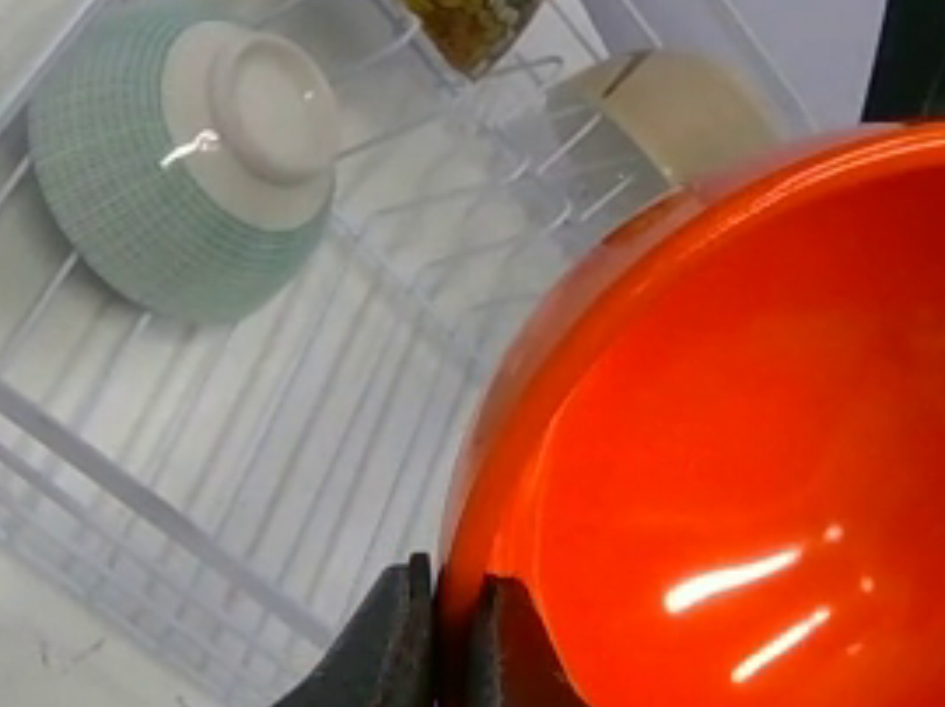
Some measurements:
For the pale mint bowl seen at [183, 134], is its width over 50 millimeters?
Yes.

Between the dish rack and the orange bowl seen at [897, 481], which is further from where the shot was taken?
Looks like the dish rack.

For this image, determine the depth of the pale mint bowl seen at [183, 134]. Give it in mm.
It's about 420 millimeters away.

